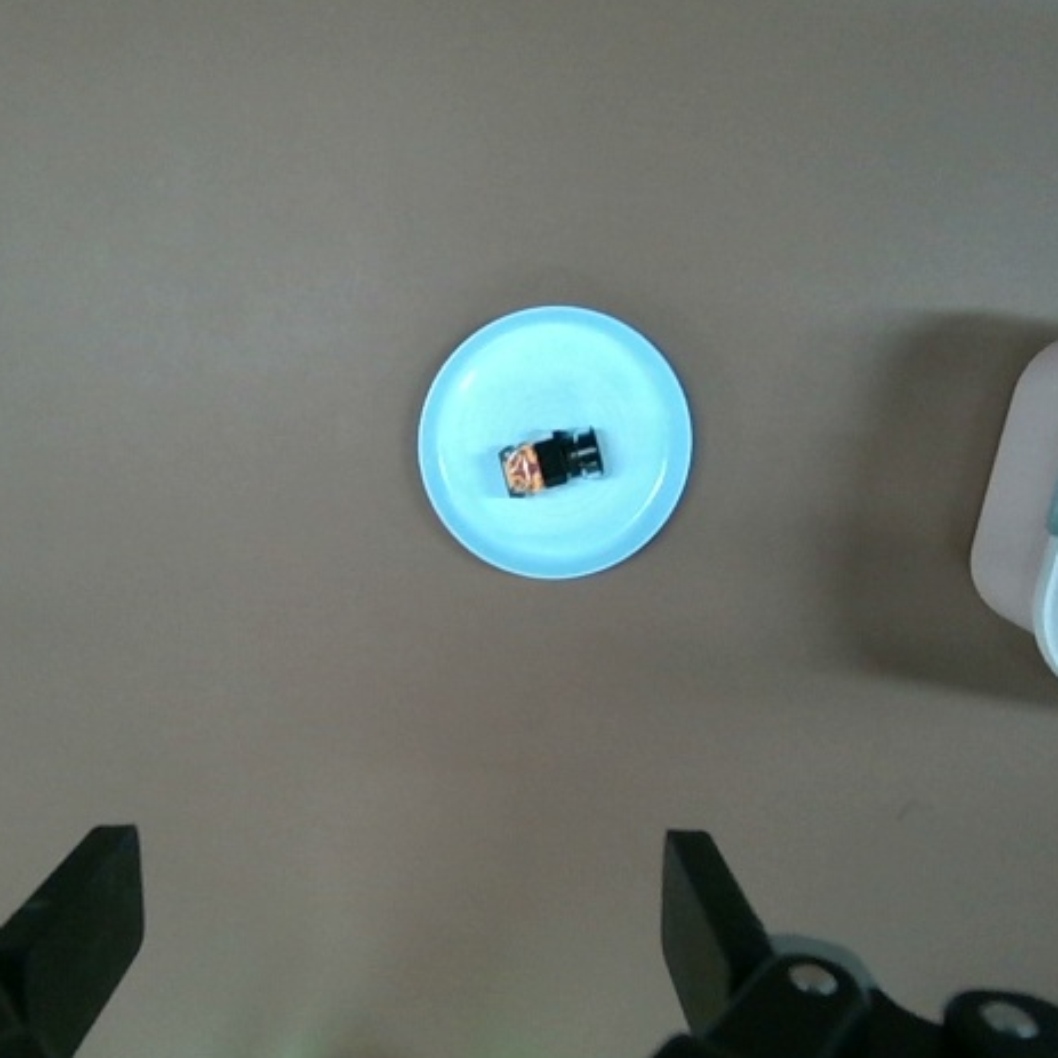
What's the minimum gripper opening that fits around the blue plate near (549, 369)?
Edge to edge, the blue plate near (549, 369) spans 19 cm.
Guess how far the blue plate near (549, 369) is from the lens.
From where the picture was taken, the blue plate near (549, 369) is about 61 cm away.
